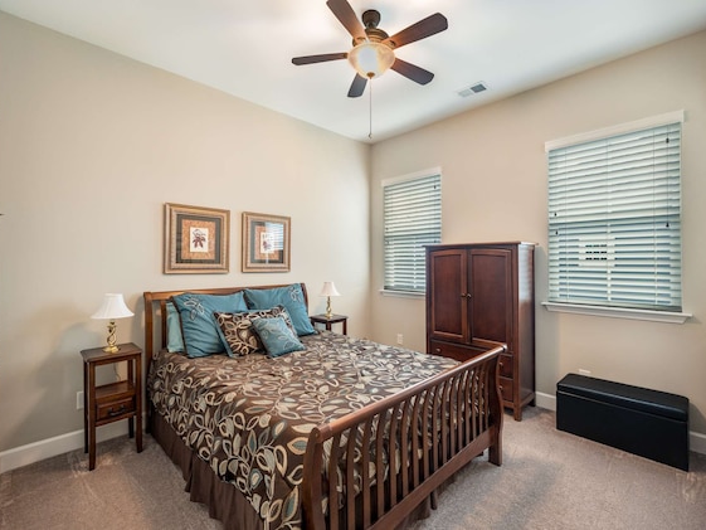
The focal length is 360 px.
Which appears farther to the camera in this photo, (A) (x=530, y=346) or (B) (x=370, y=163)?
(B) (x=370, y=163)

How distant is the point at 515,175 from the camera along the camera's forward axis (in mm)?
3674

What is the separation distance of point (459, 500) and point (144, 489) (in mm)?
1962

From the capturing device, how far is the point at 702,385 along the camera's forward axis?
8.74 ft

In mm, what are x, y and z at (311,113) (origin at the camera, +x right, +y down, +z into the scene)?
(-479, -1734, 4091)

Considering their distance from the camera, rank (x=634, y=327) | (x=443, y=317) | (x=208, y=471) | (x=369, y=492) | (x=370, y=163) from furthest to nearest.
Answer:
(x=370, y=163), (x=443, y=317), (x=634, y=327), (x=208, y=471), (x=369, y=492)

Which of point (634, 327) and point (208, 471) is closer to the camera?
point (208, 471)

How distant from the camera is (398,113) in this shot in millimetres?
4093

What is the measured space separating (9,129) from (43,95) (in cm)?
35

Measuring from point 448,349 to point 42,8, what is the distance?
430 centimetres

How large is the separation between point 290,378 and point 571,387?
7.51 ft

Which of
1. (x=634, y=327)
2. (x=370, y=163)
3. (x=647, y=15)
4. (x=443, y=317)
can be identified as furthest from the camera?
(x=370, y=163)

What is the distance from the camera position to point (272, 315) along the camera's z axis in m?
3.22

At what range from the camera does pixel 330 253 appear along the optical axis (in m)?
4.59

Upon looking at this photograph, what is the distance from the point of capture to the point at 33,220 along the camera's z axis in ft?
8.46

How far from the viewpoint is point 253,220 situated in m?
3.82

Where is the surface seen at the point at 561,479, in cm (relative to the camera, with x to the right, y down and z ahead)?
(138, 141, 235)

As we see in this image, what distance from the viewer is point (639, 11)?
244 centimetres

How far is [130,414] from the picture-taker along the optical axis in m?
2.63

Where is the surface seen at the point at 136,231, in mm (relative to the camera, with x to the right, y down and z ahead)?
(-1861, -292, 3061)

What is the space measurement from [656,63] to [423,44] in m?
1.88

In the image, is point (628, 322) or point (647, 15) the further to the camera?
point (628, 322)

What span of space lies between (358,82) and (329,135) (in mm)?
1952
